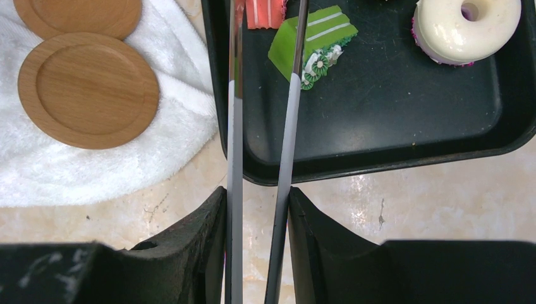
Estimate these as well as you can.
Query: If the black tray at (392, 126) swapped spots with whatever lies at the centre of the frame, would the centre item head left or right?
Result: right
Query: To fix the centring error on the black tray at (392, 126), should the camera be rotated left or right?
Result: right
